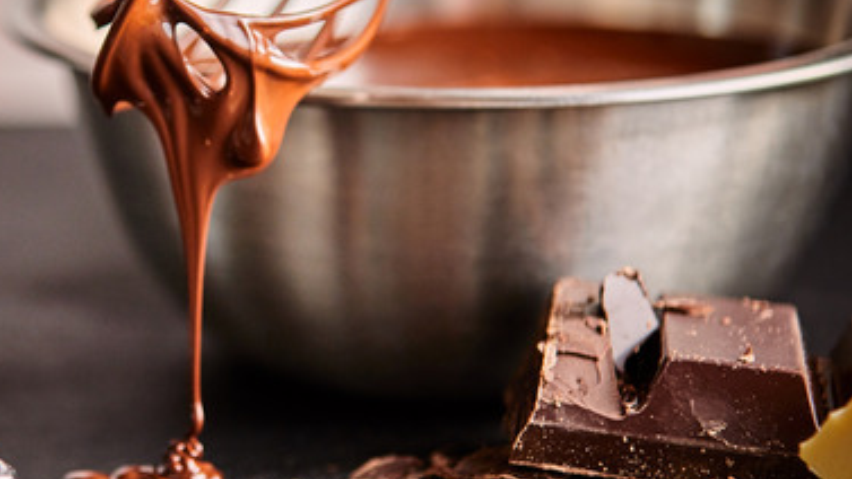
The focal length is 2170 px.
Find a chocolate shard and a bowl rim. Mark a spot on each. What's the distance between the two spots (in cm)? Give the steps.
Chocolate shard: at (681, 403), depth ≈ 42.5 cm
Bowl rim: at (566, 96), depth ≈ 43.6 cm
Difference across the image ≈ 6.4 cm
Depth difference = 43.6 - 42.5 = 1.1 cm
Distance = sqrt(difference across the image^2 + depth difference^2) = sqrt(6.4^2 + 1.1^2) = 6.5 cm
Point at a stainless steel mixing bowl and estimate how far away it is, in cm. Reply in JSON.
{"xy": [523, 166], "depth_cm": 44.9}
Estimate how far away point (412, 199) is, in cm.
45.3
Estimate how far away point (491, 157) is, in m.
0.448
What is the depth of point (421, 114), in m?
0.444
